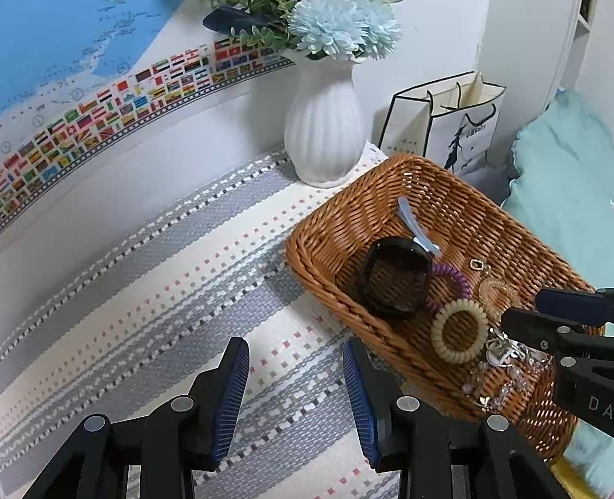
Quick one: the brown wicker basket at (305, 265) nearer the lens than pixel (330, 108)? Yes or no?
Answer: Yes.
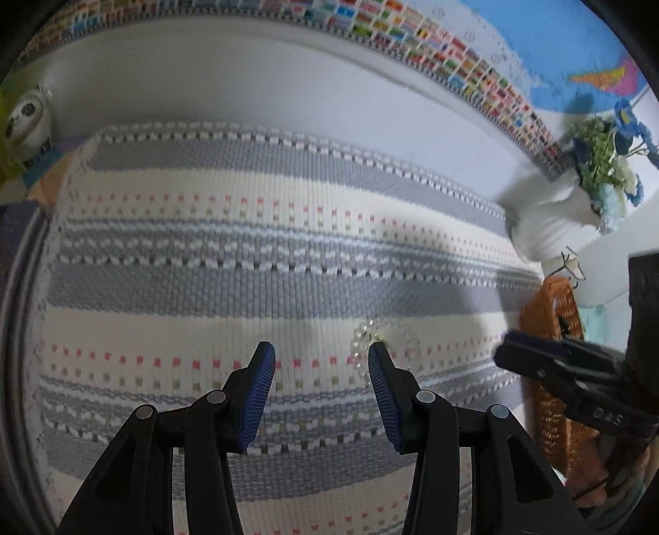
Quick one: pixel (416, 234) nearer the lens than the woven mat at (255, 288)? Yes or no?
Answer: No.
